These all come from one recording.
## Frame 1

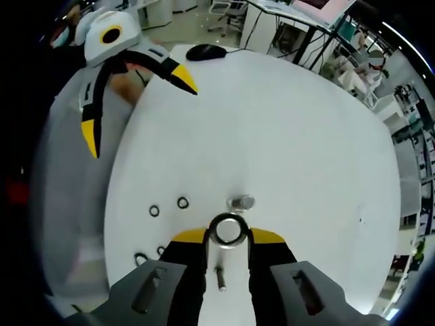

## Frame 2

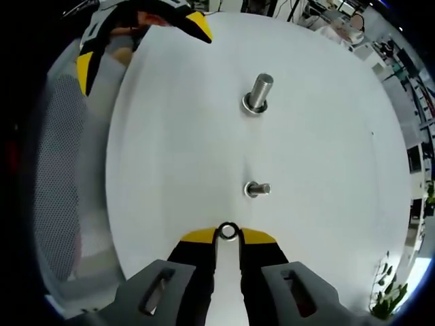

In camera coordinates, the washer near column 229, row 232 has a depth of 12.6 centimeters.
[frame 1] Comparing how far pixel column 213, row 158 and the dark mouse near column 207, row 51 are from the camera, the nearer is pixel column 213, row 158.
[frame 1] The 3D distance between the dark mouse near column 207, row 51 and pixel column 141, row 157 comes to 31.2 centimeters.
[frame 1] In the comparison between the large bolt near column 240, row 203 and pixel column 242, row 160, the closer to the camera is the large bolt near column 240, row 203.
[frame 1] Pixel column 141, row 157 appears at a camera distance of 22.4 centimeters.
